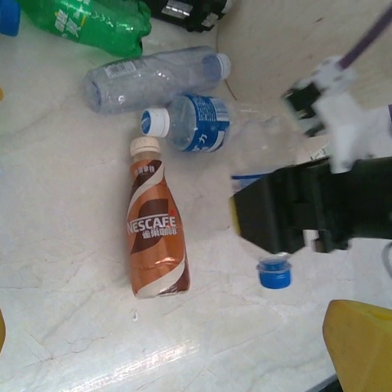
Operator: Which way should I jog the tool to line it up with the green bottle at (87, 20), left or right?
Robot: left
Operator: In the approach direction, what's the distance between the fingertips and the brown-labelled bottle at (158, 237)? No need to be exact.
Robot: 19 centimetres
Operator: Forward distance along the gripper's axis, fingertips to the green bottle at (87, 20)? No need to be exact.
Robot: 29 centimetres
